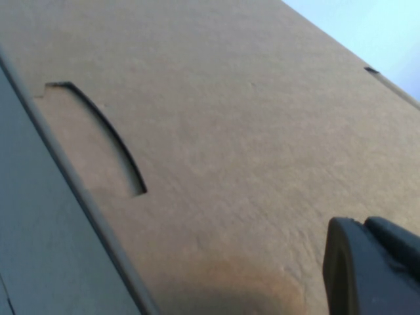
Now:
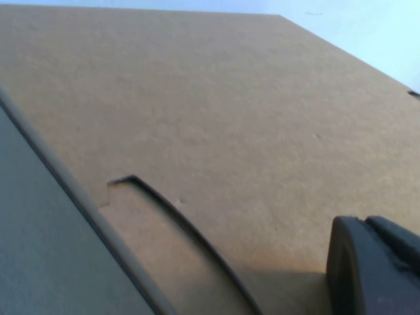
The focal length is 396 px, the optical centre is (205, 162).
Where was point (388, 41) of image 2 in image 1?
[369, 34]
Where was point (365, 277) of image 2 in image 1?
on the gripper
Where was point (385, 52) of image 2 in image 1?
[366, 45]
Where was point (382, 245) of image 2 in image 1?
on the gripper
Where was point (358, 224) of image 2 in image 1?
on the gripper
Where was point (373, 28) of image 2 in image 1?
[355, 21]
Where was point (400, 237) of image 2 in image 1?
on the gripper
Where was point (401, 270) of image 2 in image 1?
on the gripper
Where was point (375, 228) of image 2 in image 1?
on the gripper
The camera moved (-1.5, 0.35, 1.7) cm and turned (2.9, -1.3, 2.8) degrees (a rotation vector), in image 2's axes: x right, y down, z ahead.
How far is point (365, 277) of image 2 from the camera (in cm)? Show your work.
Same point in image 1: it moves with the camera, so can't triangulate
Estimated depth ≈ 7.6 cm
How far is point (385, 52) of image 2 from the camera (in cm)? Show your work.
Same point in image 1: (366, 45)
Lens distortion: small
Without the rotation = (366, 45) rotated by (-2.9, 1.3, -2.8) degrees = (369, 58)
Disparity in x = 369 - 385 = -16 px
Pixels from centre = 369 - 205 = 164 px
Depth = (focal length · move right - pixels from centre · move ahead) / disparity = (396 · (-1.5) - 164 · 1.7) / (-16) = (-594 - 278.8) / (-16) = -872.8 / (-16) = 54.5 cm
